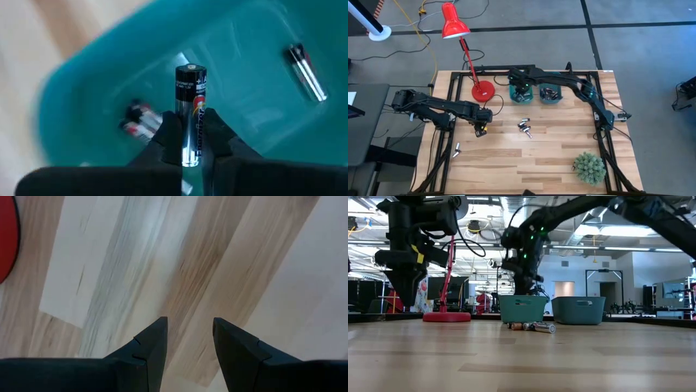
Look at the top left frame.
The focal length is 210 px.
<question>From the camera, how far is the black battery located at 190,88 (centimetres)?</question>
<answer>Approximately 9.0 cm.</answer>
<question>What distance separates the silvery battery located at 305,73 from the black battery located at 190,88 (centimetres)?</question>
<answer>Approximately 14.0 cm.</answer>
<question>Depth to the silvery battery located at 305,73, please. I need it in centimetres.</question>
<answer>Approximately 17.7 cm.</answer>
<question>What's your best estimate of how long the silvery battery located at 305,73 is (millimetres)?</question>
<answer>Approximately 52 mm.</answer>
